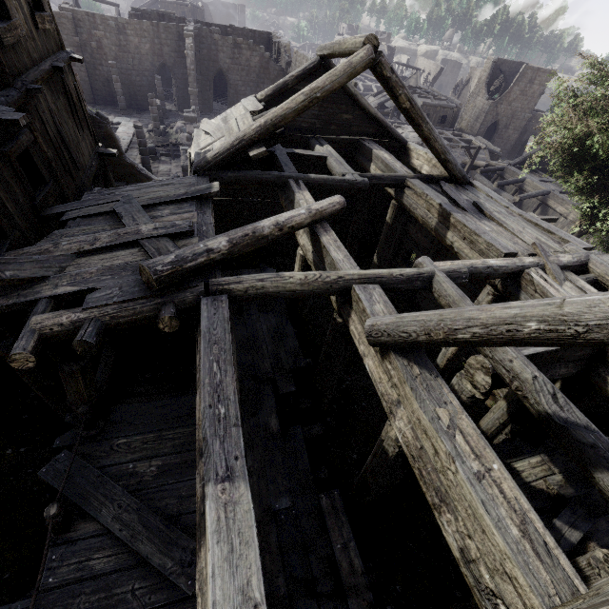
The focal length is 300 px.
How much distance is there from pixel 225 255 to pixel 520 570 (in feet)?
16.3

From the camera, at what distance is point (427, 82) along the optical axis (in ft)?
217

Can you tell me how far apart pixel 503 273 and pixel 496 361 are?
2.81 meters

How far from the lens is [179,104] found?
31656 millimetres

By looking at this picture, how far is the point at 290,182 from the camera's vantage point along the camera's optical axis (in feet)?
27.0

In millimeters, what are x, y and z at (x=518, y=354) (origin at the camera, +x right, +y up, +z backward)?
(3028, -708, -4316)

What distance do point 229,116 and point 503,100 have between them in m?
44.7

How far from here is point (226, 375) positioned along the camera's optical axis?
143 inches

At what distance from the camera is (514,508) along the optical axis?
289 cm

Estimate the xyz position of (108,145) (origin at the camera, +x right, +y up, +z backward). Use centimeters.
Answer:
(-1035, 843, -1611)

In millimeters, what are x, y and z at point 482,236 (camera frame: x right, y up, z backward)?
(4243, 1618, -7242)

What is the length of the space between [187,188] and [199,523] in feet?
21.0

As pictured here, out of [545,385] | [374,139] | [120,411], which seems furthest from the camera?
[374,139]

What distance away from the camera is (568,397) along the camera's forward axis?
5777mm

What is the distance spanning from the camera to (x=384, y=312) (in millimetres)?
4750

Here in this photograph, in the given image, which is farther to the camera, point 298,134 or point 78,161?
point 298,134

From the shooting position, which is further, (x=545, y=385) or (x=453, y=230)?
(x=453, y=230)

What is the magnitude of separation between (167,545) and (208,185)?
6787mm

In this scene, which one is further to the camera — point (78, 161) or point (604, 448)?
point (78, 161)

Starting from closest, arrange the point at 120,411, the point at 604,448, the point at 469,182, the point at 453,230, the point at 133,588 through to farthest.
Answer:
the point at 604,448 → the point at 133,588 → the point at 120,411 → the point at 453,230 → the point at 469,182

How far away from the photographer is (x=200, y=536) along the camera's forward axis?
111 inches

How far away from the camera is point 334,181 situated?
8.89m

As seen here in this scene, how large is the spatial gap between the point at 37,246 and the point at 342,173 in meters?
7.66
